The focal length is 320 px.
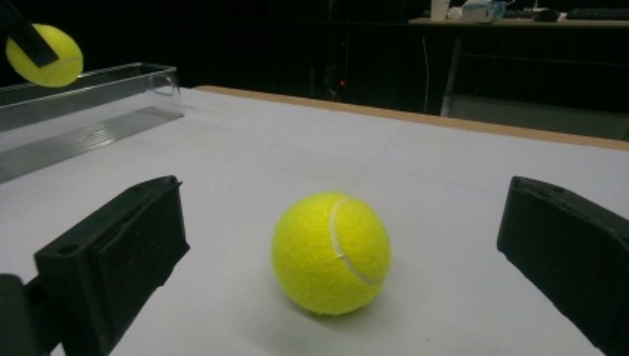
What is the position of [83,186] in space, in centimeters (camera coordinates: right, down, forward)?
(-22.9, 0.9, 31.9)

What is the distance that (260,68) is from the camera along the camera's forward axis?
60.84 inches

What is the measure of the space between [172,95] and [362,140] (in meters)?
0.287

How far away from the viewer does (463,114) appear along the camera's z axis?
5.155 feet

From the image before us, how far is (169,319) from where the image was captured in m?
0.183

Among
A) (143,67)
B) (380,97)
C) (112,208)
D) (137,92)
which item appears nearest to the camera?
(112,208)

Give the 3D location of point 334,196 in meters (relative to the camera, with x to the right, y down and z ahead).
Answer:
(0.011, 0.010, 0.176)

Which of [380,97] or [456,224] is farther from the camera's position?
[380,97]

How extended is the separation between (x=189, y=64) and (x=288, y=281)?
1.260m

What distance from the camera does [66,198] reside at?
0.300 metres

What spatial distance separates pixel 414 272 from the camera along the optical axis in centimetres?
21.1

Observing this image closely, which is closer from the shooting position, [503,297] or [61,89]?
[503,297]

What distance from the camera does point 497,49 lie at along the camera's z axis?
1.439 metres

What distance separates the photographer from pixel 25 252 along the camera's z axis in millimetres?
235

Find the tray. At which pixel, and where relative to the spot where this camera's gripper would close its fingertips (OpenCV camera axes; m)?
(80, 111), offset (-0.279, -0.083, 0.259)

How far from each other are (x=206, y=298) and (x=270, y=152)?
0.689ft

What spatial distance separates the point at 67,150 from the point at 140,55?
0.827 meters

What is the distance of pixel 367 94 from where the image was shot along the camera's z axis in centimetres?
190.8
